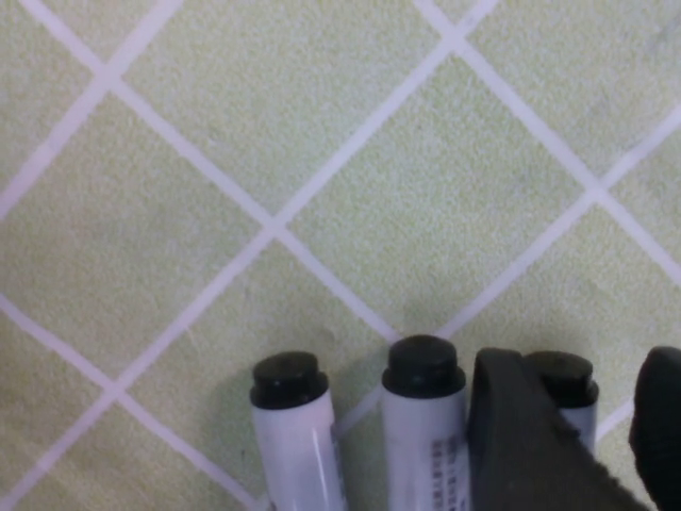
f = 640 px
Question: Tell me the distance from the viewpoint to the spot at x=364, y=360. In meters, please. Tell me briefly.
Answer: The spot at x=364, y=360 has a depth from the camera of 0.129 m.

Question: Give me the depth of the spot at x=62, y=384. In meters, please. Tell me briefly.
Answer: The spot at x=62, y=384 appears at a camera distance of 0.131 m.

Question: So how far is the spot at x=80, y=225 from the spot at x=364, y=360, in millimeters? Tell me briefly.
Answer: The Euclidean distance from the spot at x=80, y=225 to the spot at x=364, y=360 measures 61 mm.

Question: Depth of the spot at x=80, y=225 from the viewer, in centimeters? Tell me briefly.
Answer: The spot at x=80, y=225 sits 12.3 cm from the camera.

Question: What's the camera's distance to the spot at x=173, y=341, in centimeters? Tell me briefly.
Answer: The estimated depth of the spot at x=173, y=341 from the camera is 12.8 cm.

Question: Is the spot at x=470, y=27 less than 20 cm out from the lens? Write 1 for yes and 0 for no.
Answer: 1

